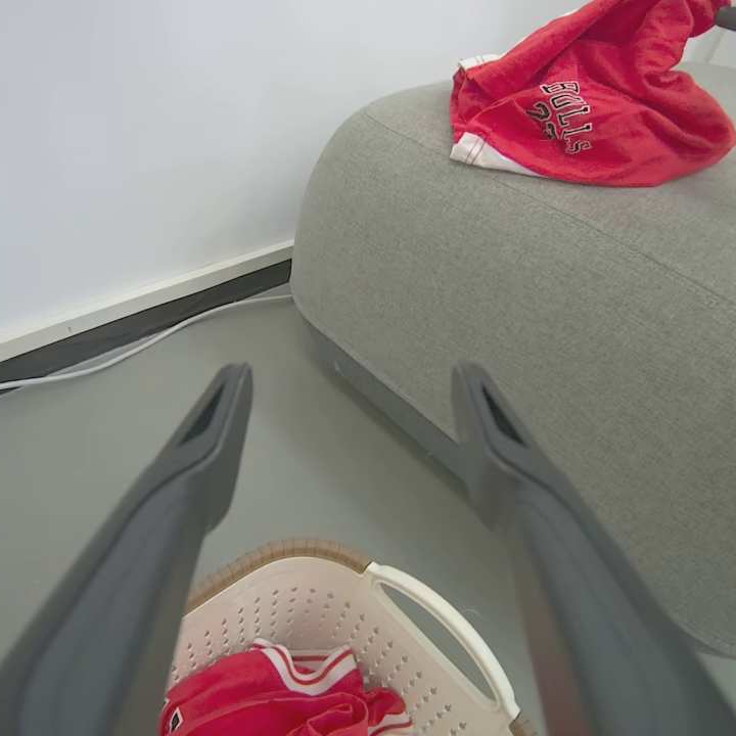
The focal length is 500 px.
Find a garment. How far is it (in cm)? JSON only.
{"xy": [278, 691], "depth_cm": 30.0}
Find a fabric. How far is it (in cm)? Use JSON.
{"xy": [578, 110], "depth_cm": 31.9}
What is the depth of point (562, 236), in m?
0.32
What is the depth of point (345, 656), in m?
0.33
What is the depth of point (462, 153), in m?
0.35
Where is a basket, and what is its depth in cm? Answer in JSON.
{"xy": [296, 596], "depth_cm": 31.1}
